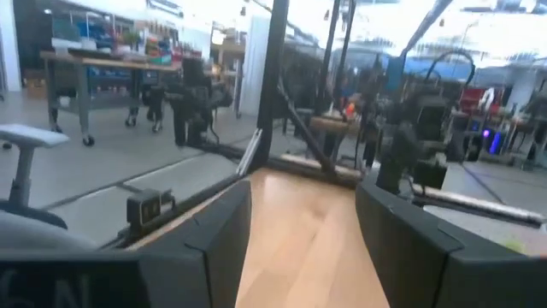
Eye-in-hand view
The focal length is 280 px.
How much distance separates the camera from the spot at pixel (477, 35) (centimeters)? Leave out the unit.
398.3
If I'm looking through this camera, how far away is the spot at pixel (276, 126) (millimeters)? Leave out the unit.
816
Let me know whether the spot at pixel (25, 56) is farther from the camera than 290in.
No.
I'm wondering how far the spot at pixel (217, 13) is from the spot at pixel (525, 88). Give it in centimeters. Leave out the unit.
501.9
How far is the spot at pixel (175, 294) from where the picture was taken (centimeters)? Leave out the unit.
5.2
